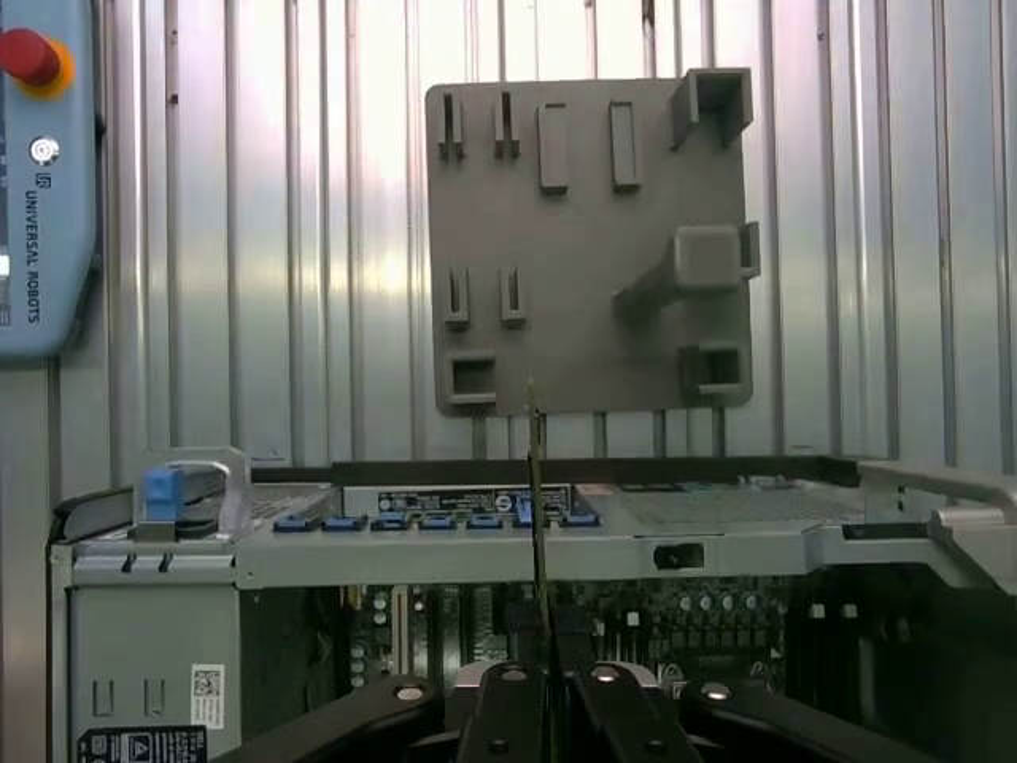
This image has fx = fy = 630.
1. the depth at the grey holder plate @ (595, 250)? In centimeters, please. Round it.
41 cm
2. Tell me how wide the grey holder plate @ (595, 250) is. In centimeters, please. Round it.
20 cm
